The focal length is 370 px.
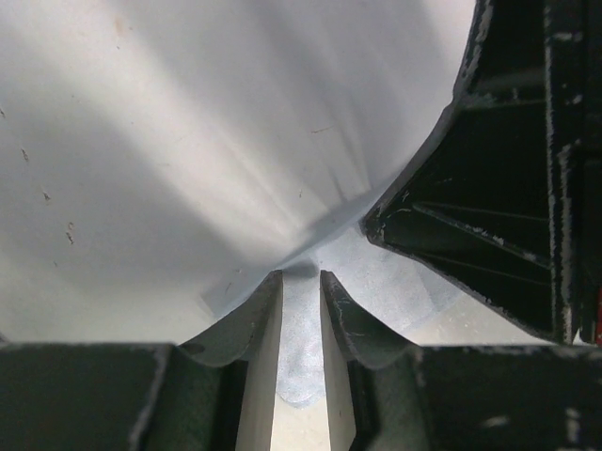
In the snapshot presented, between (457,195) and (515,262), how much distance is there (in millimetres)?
24

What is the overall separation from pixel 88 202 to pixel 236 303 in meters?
0.068

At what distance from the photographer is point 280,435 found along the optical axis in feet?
0.574

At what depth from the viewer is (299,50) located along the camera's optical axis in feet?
0.460

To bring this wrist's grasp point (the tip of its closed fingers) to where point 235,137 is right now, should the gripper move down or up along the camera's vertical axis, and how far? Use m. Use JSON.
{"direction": "up", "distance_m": 0.053}

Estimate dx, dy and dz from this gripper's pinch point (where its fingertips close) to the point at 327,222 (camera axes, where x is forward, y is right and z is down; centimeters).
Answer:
(0.8, 1.2, -2.0)

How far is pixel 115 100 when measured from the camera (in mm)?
128

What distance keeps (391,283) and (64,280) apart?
5.33 inches

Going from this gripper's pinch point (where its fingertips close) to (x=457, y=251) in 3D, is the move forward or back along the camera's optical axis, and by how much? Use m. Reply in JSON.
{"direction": "back", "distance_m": 0.032}

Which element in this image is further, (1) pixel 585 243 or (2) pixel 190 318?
(2) pixel 190 318

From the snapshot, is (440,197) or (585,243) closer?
(585,243)

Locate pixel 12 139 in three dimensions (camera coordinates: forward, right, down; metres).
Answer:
(0.122, -0.098, -0.030)

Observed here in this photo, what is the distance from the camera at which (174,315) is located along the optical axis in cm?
14.9

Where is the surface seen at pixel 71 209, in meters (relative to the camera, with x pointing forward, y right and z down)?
(0.131, -0.084, -0.007)

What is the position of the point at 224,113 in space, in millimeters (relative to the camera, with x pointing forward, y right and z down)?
(138, -30, -43)

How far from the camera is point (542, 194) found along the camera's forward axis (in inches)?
3.37

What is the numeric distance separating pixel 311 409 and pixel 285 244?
0.083m

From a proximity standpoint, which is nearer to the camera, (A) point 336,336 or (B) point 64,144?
(A) point 336,336

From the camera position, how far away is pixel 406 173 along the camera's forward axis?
0.116 meters

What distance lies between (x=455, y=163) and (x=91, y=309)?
5.45 inches

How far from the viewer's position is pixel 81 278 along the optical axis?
0.137 m

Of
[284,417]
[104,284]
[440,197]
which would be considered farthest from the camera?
[284,417]

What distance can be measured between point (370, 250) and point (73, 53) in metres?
0.134

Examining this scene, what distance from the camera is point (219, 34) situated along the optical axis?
13.2 centimetres

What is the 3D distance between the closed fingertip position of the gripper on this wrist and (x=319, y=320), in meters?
0.031

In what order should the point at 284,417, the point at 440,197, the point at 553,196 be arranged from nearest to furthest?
1. the point at 553,196
2. the point at 440,197
3. the point at 284,417

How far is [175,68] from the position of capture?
0.131 metres
